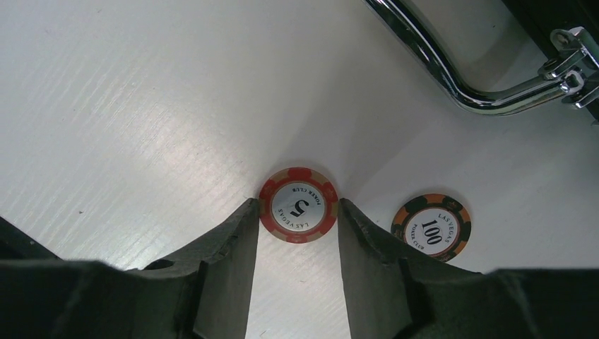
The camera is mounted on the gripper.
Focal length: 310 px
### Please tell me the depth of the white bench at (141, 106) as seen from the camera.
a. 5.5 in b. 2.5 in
a

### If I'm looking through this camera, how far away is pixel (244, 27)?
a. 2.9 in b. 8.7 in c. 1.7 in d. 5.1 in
d

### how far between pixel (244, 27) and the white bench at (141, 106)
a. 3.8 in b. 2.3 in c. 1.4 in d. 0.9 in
b

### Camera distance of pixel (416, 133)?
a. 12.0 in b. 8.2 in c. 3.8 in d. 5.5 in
d

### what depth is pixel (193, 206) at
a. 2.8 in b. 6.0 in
b

